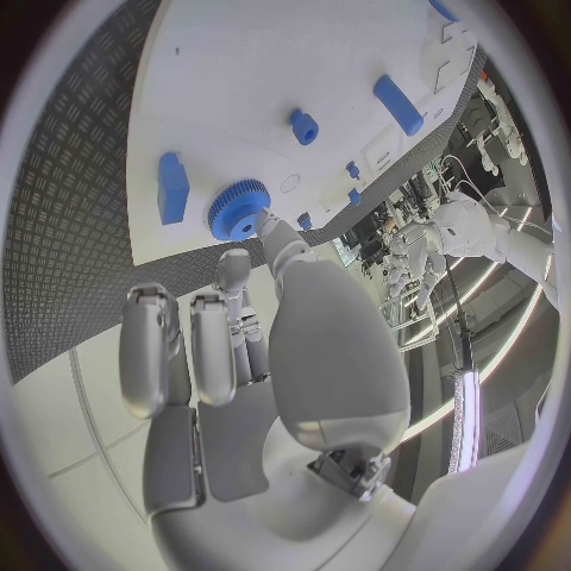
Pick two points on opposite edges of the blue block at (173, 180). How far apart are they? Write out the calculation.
True size ≈ 3.2 cm
Opposite edges: (173, 152), (173, 223)
Size in the image = 223 − 152 = 71 px
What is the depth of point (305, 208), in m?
0.24
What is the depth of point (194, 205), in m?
0.11
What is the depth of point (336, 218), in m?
0.41
